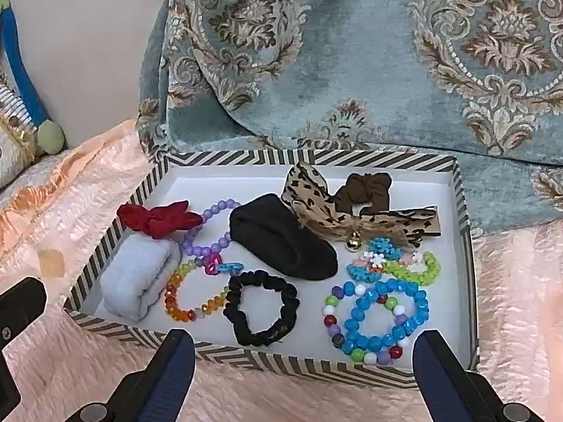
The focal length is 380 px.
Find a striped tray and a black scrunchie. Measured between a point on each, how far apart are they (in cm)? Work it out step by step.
Striped tray: pixel (463, 339), depth ~ 24.3 cm
Black scrunchie: pixel (248, 279), depth ~ 30.9 cm
Difference across the image ~ 16.2 cm
Depth difference = 30.9 - 24.3 = 6.6 cm
Total distance = sqrt(difference across the image**2 + depth difference**2) = sqrt(16.2**2 + 6.6**2) = 17.5 cm
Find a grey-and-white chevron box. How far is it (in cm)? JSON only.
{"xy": [204, 179], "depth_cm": 43.8}
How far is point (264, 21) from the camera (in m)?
0.412
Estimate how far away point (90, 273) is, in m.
0.319
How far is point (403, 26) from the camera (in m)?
0.345
